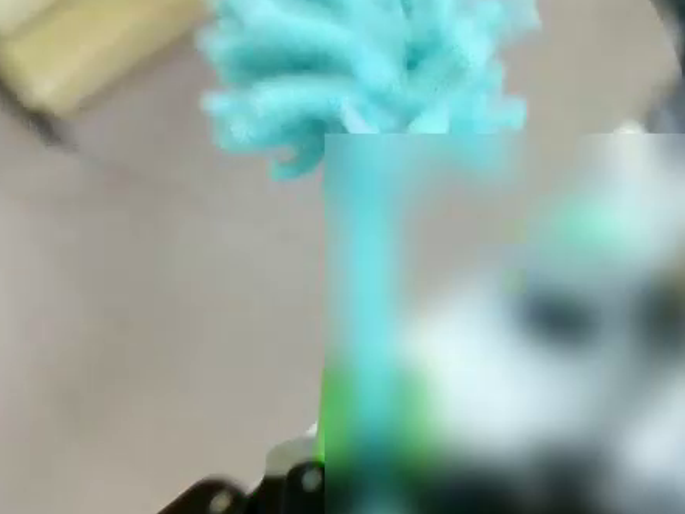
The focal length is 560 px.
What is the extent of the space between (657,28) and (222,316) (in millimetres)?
841

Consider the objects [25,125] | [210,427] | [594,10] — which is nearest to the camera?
[25,125]

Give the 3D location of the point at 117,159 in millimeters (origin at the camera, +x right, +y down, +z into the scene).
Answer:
(-207, -90, 483)

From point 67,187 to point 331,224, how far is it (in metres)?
0.265

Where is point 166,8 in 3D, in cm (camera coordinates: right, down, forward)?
(-16.6, -23.3, 47.6)

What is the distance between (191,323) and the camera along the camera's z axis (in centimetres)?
52.4

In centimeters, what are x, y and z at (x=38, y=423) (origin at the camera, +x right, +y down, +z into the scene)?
(-29.1, 15.6, 46.4)

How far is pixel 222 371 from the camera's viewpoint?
1.772 ft

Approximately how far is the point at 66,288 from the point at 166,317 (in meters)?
0.100

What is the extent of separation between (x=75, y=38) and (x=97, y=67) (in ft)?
0.115

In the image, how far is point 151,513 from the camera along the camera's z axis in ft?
1.692

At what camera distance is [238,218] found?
0.535 meters

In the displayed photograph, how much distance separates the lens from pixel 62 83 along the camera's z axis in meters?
0.443

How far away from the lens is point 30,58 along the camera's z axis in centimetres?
42.3

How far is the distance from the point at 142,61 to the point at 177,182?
0.121m

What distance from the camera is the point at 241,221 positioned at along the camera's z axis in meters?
0.536

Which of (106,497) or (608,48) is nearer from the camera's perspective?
(106,497)

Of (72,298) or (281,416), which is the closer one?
(72,298)

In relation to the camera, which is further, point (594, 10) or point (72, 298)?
point (594, 10)

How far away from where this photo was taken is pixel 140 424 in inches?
19.96

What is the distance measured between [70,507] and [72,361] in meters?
0.153

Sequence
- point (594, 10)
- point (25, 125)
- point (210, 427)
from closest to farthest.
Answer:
1. point (25, 125)
2. point (210, 427)
3. point (594, 10)

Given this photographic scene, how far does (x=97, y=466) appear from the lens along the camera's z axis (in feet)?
1.606
